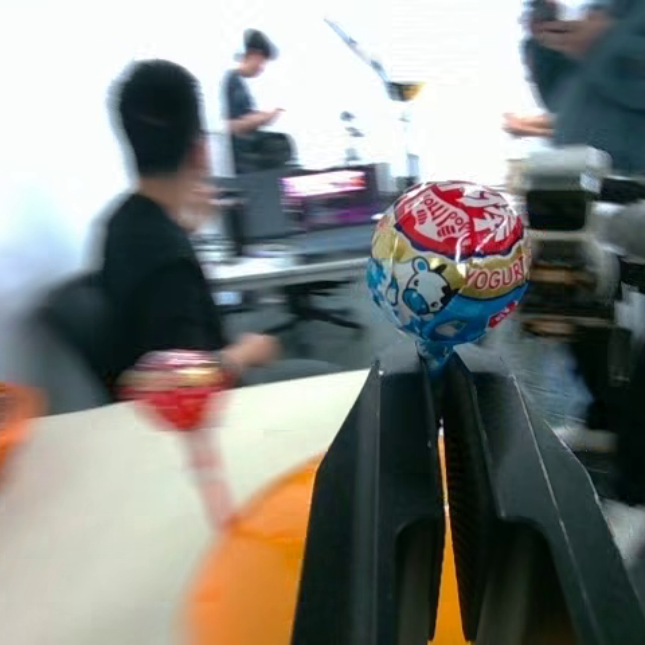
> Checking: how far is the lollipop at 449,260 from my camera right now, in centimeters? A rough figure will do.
8 centimeters.
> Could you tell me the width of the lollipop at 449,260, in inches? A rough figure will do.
1 inch.
